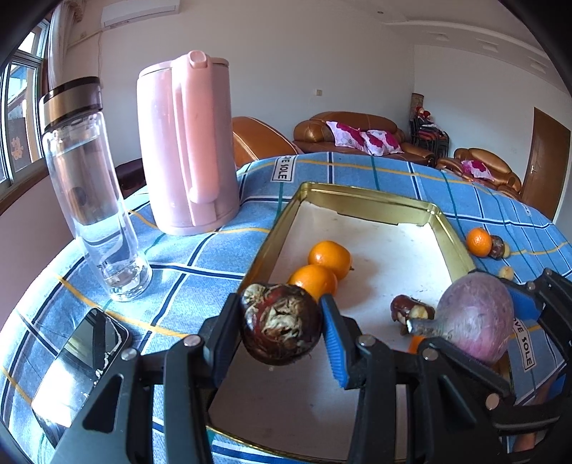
Need depth of the gold tray seen at 364,197 from the camera. Tell me briefly.
Looks like 0.275m.
Estimate the distance from the camera to the dark brown fruit seen at 279,323. Tell me briefly.
Somewhere near 0.092m.
Depth to point 318,419, please. Tell me briefly.
Looks like 0.101m.
Checking: how far is point 176,352 from my camera right now? Tell me briefly.
Maybe 0.068m.
How far from the camera would you say point 412,94 is? Tell me briefly.
Maybe 2.956m.
Is point 262,63 nearer the camera than point 354,102, or is it the reverse? Tell me briefly.
Looks like point 262,63.
Tell me how far into the scene point 330,425 sits, measured from the camera. Tell me briefly.
About 0.096m.
